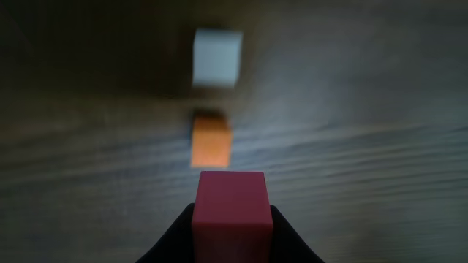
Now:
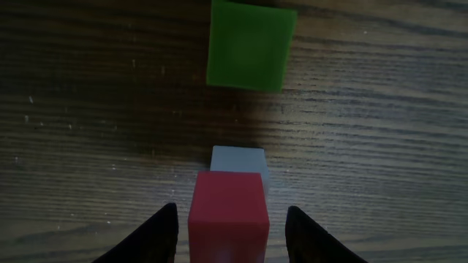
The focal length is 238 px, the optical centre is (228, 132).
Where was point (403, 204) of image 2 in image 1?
[344, 92]
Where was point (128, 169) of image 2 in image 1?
[125, 61]
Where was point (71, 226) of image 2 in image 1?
[71, 125]
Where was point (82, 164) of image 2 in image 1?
[86, 56]
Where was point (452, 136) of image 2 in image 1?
[368, 27]
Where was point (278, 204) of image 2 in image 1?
[249, 93]
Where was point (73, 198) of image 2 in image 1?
[76, 92]
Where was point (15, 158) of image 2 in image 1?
[27, 51]
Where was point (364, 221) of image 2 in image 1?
[317, 109]
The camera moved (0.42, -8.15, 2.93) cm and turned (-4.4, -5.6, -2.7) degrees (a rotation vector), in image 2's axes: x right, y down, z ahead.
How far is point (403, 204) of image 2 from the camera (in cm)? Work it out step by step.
Same point in image 1: (344, 92)
Lens distortion: small
Without the rotation = (344, 92) rotated by (4.4, 5.6, 2.7) degrees = (379, 77)
Shift in y = 77 - 204 = -127 px
Pixels from centre = 77 - 132 = -55 px
Depth = (focal length * move down - pixels from centre * move ahead) / shift = (238 * (-8.15) - (-55) * 2.93) / (-127) = (-1939.7 - (-161.15)) / (-127) = -1778.55 / (-127) = 14.0 cm
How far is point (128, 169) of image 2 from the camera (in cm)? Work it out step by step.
Same point in image 1: (125, 61)
Lens distortion: small
Without the rotation = (125, 61) rotated by (4.4, 5.6, 2.7) degrees = (153, 39)
Shift in y = 39 - 169 = -130 px
Pixels from centre = 39 - 132 = -93 px
Depth = (focal length * move down - pixels from centre * move ahead) / shift = (238 * (-8.15) - (-93) * 2.93) / (-130) = (-1939.7 - (-272.49)) / (-130) = -1667.21 / (-130) = 12.8 cm
